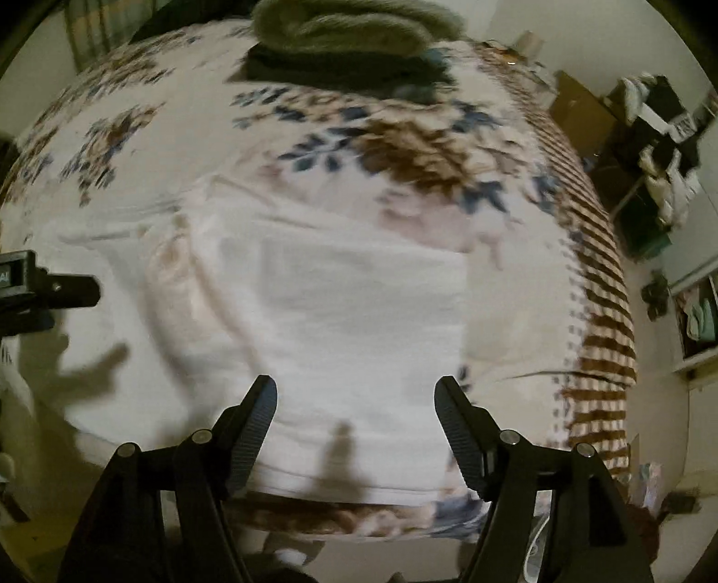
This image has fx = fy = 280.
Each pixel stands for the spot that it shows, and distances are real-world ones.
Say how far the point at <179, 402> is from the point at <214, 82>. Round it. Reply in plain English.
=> The Euclidean distance from the point at <179, 402> to the point at <214, 82> measures 39 cm.
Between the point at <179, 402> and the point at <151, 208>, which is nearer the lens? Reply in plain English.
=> Out of the point at <151, 208> and the point at <179, 402>, closest to the camera is the point at <179, 402>.
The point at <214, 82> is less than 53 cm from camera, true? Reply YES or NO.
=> YES.
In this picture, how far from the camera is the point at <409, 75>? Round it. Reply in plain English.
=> Seen from the camera, the point at <409, 75> lies at a depth of 31 cm.
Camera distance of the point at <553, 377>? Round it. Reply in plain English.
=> The image puts the point at <553, 377> at a depth of 24 cm.
